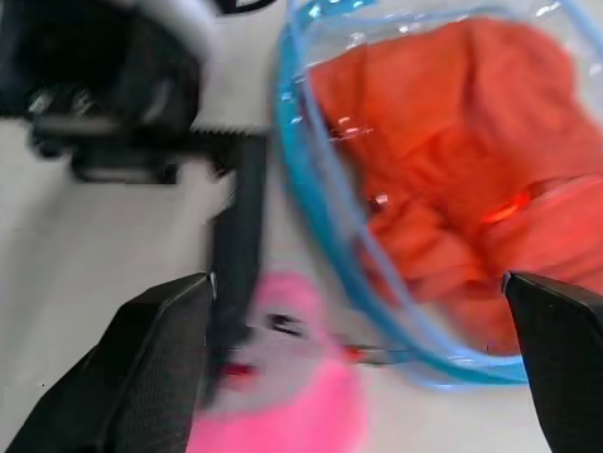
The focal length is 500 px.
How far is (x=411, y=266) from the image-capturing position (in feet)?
0.788

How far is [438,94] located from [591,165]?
9.4 centimetres

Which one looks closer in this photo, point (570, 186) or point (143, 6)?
point (143, 6)

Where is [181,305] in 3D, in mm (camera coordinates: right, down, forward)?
(-20, 13, 83)

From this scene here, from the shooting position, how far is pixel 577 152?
27.8 centimetres

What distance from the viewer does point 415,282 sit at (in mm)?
240

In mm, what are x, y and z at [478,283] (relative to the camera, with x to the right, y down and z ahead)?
(88, 28, 242)

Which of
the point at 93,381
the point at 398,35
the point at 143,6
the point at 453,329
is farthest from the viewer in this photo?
the point at 398,35

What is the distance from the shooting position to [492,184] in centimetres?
26.3

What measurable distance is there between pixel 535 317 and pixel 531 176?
0.642 feet

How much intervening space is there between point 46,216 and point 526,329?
242 mm

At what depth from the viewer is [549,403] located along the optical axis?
0.265ft

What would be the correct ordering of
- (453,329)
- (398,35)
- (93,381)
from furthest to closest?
(398,35)
(453,329)
(93,381)

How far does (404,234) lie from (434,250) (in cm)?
1.7

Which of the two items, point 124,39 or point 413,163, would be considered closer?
point 124,39

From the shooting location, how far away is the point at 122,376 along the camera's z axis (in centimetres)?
6.2

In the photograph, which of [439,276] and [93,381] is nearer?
[93,381]

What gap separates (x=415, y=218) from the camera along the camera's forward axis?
0.252m

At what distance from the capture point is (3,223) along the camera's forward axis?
255 millimetres

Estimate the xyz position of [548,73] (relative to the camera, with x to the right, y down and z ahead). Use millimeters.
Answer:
(154, -95, 306)

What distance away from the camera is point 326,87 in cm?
28.6

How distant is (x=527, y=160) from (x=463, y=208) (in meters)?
0.048
